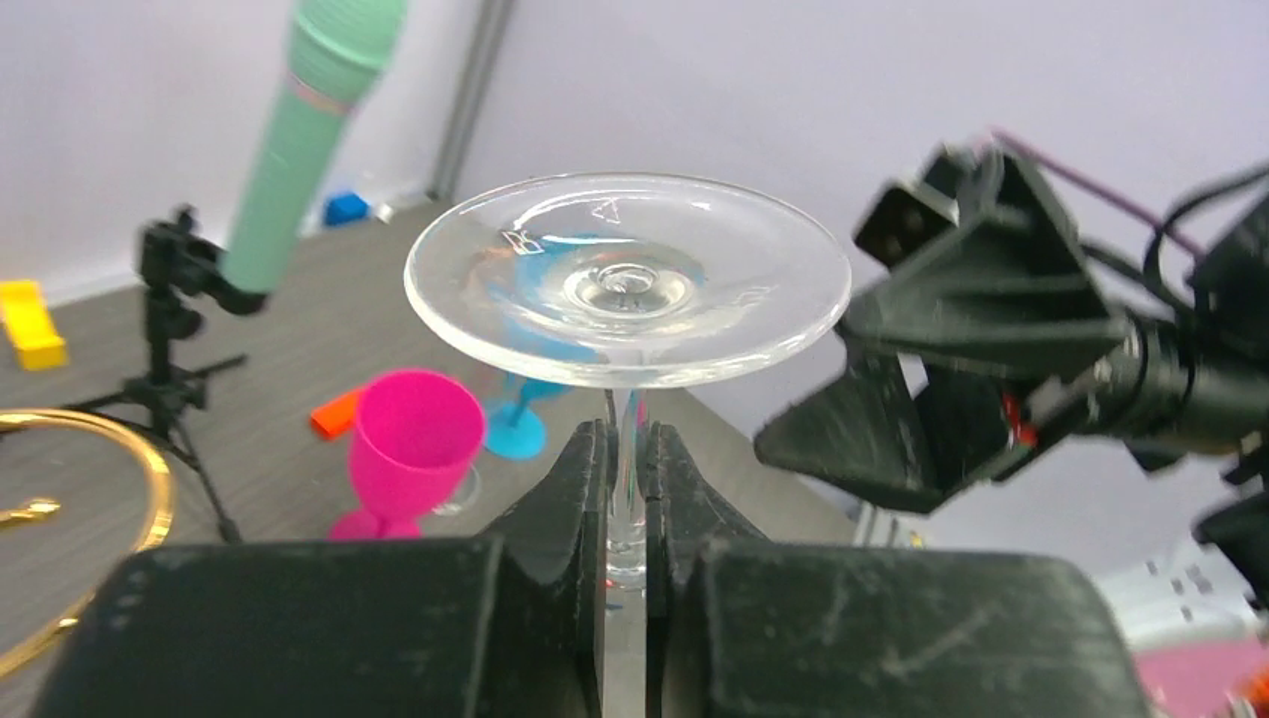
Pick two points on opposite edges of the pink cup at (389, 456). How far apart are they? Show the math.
True span ≈ 7.3 cm
Opposite edges: (349, 448), (466, 473)
Span in the image = √((466 − 349)² + (473 − 448)²) = 120 px
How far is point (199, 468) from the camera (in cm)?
46.7
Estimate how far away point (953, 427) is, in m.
0.247
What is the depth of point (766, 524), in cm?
72.5
